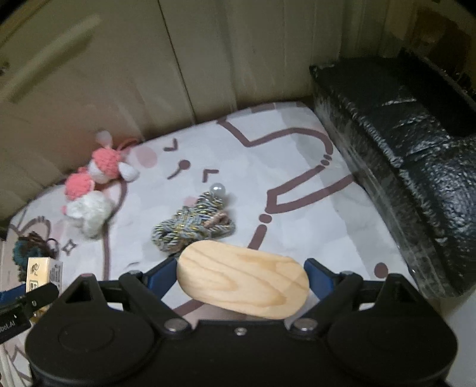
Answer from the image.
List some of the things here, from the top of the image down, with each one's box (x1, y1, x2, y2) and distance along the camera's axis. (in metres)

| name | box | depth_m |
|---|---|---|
| pink white plush toy | [87, 130, 139, 184] | 0.272 |
| pink white plush toy | [62, 167, 114, 238] | 0.235 |
| pearl bead | [209, 183, 226, 199] | 0.242 |
| gray braided cord bundle | [152, 191, 235, 254] | 0.226 |

